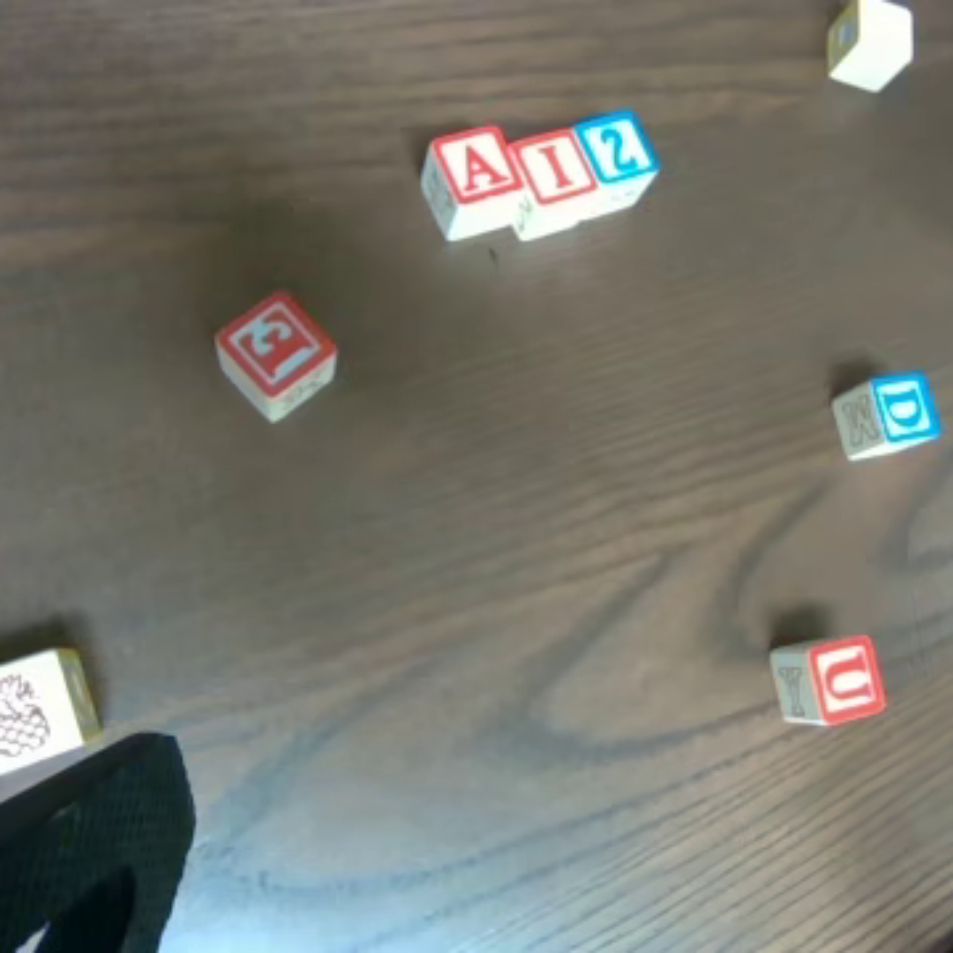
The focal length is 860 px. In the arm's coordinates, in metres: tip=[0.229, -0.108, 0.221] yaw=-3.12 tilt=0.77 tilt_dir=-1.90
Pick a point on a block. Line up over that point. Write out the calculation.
Block: pixel (19, 710)
Going straight down, the gripper lands at: (367, 722)
Error right in the picture ~ -0.105 m
Error up in the picture ~ 0.003 m
Picture right, in the arm's axes = (cos(yaw), sin(yaw)) = (cos(-3.12), sin(-3.12)) = (-1.000, -0.022)
Picture up, in the arm's axes = (-sin(yaw), cos(yaw)) = (0.022, -1.000)
Move = error right * picture right + error up * picture up = -0.105 * (-1.000, -0.022) + 0.003 * (0.022, -1.000) = (0.105, -0.001) m
New position = tip + move = (0.229, -0.108) + (0.105, -0.001) = (0.334, -0.109) m
Length of the move = sqrt(0.105**2 + (-0.001)**2) = 0.105 m
Lined up before the move (within 0.02 m)? 0.105 >= 0.02, so no
